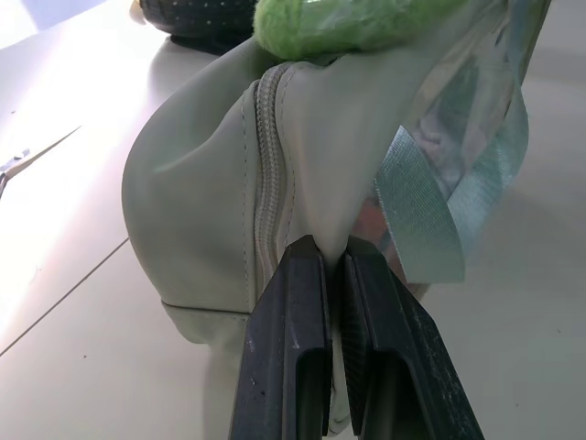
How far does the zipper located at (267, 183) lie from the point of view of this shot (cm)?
Around 10.6 centimetres

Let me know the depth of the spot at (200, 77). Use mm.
Around 123 millimetres

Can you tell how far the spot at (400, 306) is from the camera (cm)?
Around 6.8 centimetres

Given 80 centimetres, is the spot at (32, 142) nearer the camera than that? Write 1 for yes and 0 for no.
1

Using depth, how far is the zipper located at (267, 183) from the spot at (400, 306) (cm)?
Around 5.5 centimetres

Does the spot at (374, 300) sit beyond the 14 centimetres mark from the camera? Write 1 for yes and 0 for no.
0

